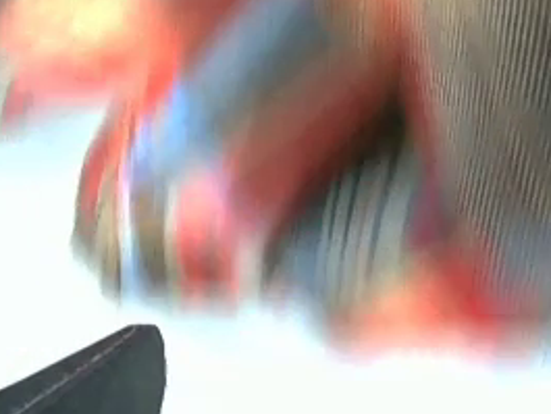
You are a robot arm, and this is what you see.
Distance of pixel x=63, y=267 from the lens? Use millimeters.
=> ~310 mm
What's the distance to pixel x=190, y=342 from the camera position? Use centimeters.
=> ~30 cm
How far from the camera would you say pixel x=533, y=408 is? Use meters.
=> ~0.26 m
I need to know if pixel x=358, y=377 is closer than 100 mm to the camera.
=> no
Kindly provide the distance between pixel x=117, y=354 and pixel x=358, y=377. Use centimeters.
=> ~17 cm
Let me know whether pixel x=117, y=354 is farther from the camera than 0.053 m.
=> yes
